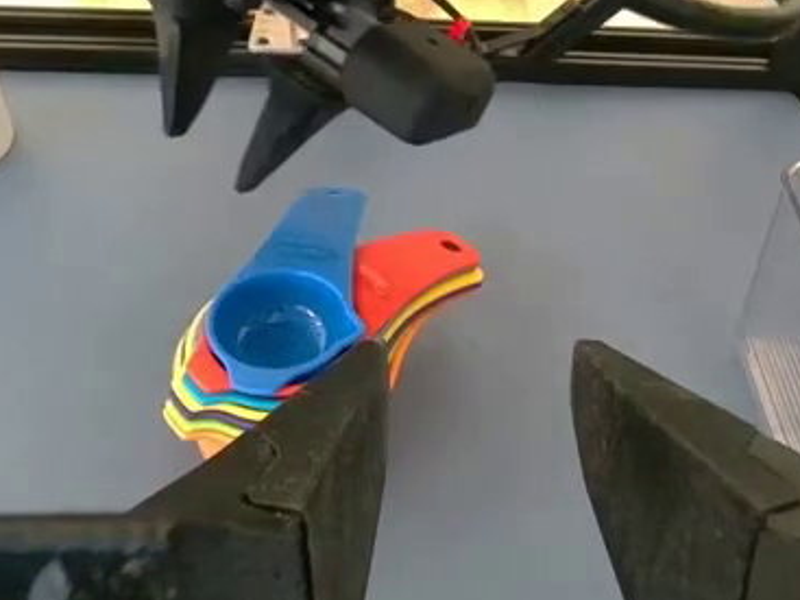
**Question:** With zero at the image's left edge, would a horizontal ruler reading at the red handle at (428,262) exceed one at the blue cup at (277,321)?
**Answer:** yes

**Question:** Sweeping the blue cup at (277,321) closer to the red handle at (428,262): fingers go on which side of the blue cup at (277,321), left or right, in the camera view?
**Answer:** left

